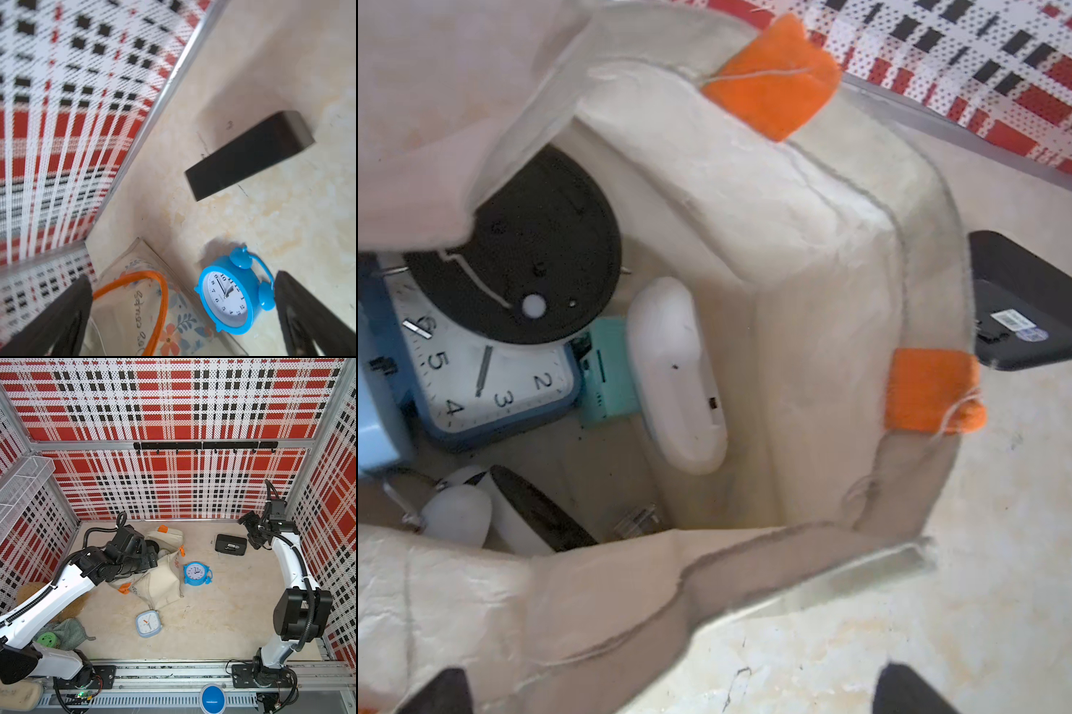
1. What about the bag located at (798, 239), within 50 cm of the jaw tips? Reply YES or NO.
YES
